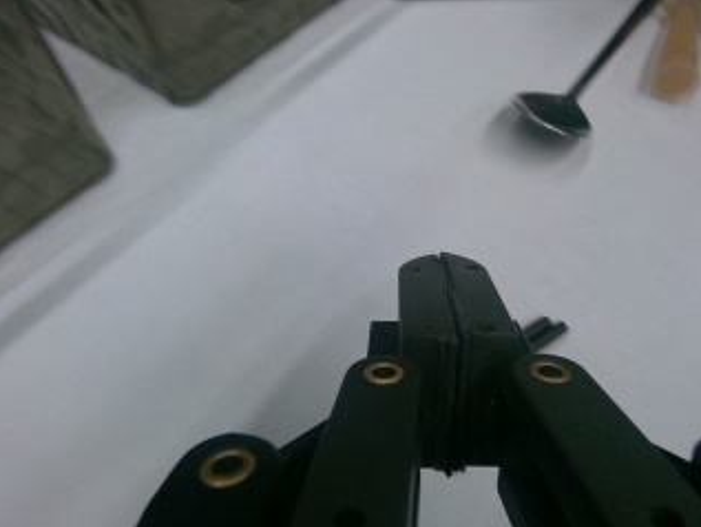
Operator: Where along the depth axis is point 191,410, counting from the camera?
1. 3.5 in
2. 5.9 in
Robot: 2
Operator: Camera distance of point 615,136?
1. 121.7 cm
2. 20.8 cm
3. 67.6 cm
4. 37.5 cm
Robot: 2
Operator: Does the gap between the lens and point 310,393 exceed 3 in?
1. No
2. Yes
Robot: 2
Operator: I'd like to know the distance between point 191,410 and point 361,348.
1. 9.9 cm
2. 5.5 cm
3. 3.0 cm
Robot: 2
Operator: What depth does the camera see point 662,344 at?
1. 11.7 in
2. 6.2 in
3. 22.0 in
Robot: 2
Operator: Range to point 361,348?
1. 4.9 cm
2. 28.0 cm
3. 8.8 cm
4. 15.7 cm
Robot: 4
